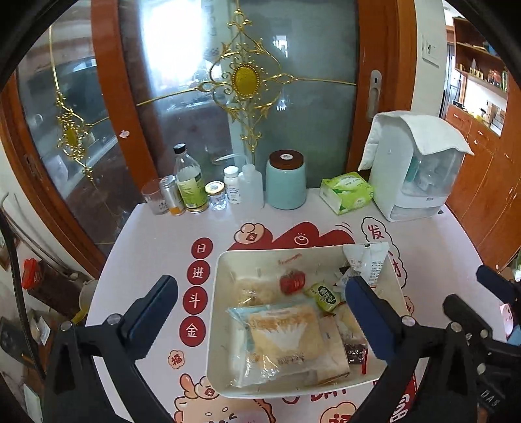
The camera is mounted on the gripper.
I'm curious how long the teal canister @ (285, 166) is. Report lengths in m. 0.158
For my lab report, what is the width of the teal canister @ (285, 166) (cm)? 10.1
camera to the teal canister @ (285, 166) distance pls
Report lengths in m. 0.462
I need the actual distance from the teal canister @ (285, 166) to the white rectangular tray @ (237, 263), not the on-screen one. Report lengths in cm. 25.0
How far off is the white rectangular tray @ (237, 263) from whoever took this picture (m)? 0.368
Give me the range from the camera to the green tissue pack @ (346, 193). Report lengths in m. 0.480
